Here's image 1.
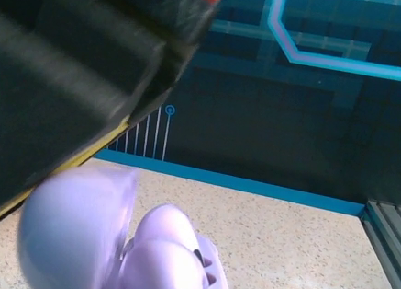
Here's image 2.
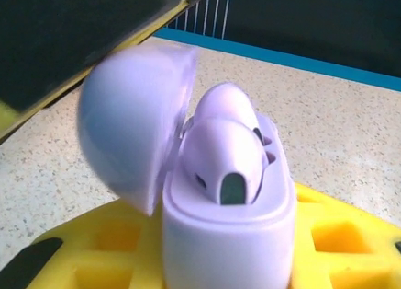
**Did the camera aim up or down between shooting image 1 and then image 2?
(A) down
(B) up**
A

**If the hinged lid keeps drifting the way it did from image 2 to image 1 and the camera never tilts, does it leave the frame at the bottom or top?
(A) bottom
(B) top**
A

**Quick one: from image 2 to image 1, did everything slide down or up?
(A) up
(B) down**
B

